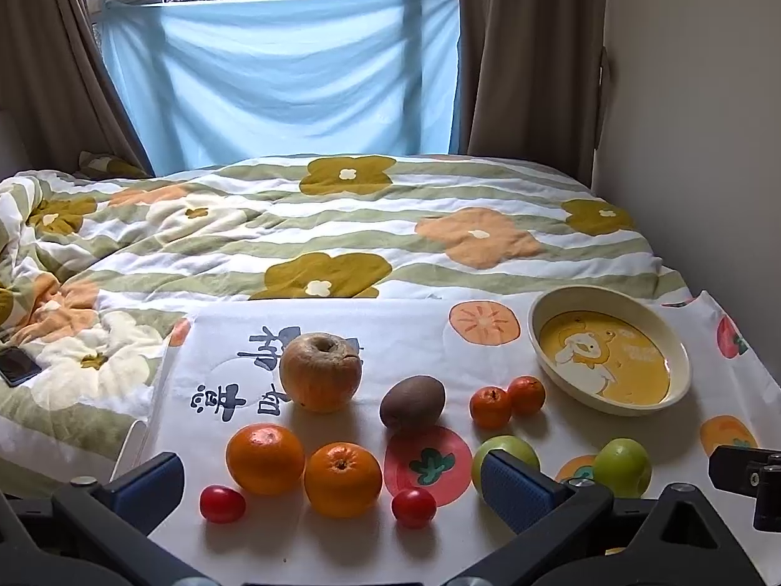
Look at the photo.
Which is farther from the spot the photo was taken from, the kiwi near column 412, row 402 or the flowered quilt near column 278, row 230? Probably the flowered quilt.
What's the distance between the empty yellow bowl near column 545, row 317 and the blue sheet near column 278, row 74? Approximately 145.1 cm.
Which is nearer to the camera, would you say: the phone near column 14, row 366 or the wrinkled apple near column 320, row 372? Closer: the wrinkled apple
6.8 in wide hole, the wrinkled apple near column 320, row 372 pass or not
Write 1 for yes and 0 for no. 1
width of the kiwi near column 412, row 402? Just about 5.7 cm.
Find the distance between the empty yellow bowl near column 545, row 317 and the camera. It's 49.5 cm away.
